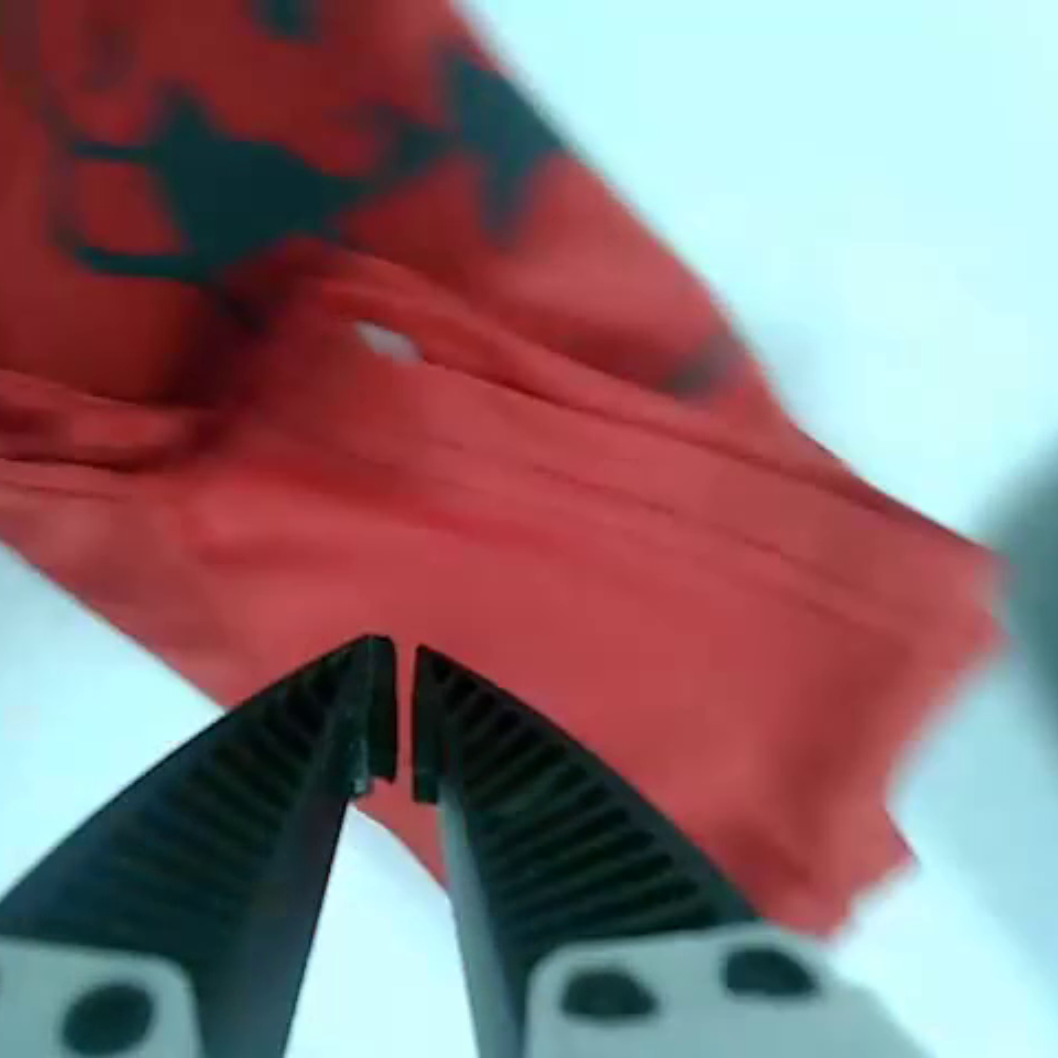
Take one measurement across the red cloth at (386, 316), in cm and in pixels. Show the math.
Real span ≈ 10.8 cm
Opposite edges: (168, 660), (522, 104)
Span in the image = √((522 − 168)² + (660 − 104)²) = 659 px
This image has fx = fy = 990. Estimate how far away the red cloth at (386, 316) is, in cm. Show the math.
Distance = focal length × real span / span in the image = 990 × 10.8 / 659 = 16.2 cm
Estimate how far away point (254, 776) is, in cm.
10.2
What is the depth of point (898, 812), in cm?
19.3
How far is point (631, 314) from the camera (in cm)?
16.4
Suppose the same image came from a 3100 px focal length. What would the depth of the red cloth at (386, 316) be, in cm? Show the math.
Distance = focal length × real span / span in the image = 3100 × 10.8 / 659 = 50.8 cm
